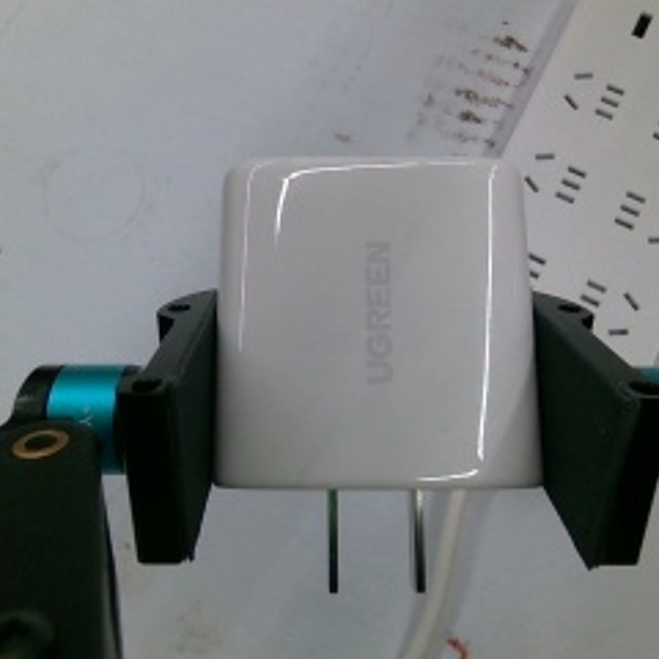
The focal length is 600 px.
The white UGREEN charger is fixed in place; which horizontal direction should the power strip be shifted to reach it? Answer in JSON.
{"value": "left"}
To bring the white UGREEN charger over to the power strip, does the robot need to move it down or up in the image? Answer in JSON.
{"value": "up"}
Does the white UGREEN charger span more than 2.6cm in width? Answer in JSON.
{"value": true}
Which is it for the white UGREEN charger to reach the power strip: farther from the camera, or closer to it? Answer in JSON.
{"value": "farther"}
